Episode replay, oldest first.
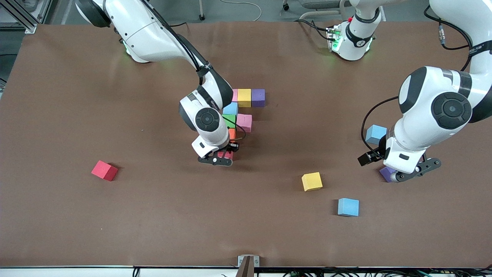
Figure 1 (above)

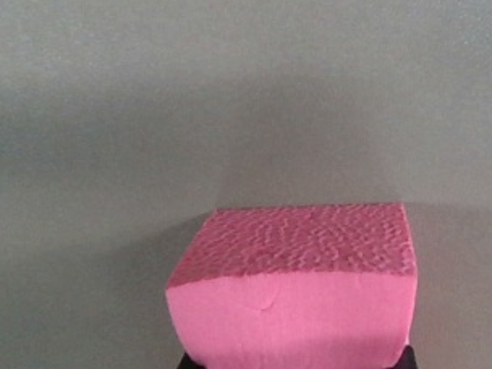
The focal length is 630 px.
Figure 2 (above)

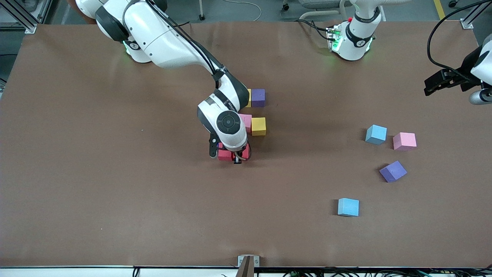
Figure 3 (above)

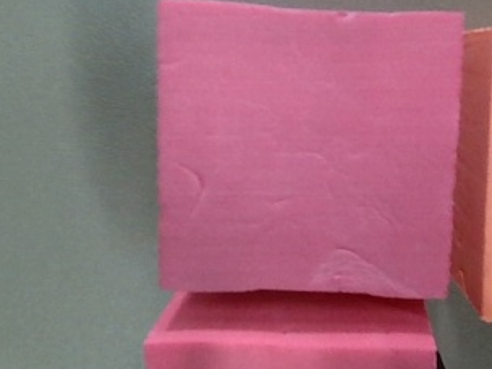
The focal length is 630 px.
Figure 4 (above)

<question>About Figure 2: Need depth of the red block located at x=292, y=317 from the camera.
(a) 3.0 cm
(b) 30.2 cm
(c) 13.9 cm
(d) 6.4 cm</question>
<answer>(c) 13.9 cm</answer>
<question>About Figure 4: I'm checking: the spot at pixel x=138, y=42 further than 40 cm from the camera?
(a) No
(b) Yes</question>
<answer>(a) No</answer>
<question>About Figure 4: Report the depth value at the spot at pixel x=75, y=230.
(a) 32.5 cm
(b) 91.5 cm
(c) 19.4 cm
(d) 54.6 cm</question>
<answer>(c) 19.4 cm</answer>
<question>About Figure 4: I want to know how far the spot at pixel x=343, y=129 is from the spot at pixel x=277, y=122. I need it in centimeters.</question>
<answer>1.3 cm</answer>
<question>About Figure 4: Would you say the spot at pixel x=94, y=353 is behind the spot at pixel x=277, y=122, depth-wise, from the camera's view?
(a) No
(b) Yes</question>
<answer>(b) Yes</answer>
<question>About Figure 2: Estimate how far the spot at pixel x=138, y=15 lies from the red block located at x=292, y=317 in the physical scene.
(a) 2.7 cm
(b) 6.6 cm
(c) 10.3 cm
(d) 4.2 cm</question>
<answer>(c) 10.3 cm</answer>
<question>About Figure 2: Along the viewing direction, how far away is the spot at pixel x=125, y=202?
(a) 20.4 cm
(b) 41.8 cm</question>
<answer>(a) 20.4 cm</answer>
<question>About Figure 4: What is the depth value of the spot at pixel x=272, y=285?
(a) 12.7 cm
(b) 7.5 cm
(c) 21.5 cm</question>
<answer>(a) 12.7 cm</answer>
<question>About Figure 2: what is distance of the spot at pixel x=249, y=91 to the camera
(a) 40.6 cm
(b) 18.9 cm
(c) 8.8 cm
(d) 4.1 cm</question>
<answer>(b) 18.9 cm</answer>
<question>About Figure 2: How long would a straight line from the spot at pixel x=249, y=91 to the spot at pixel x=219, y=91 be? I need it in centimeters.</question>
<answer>0.9 cm</answer>
